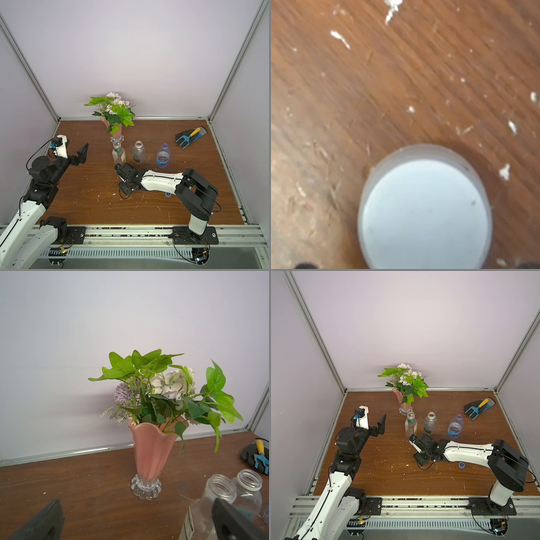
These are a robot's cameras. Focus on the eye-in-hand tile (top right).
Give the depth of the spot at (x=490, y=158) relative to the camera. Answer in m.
0.120 m
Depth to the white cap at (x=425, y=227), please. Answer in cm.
11.0 cm
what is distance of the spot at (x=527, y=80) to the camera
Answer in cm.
11.8 cm
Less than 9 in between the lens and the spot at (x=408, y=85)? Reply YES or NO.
YES
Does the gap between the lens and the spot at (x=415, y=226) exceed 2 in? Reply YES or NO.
YES
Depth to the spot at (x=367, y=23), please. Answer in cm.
11.5 cm
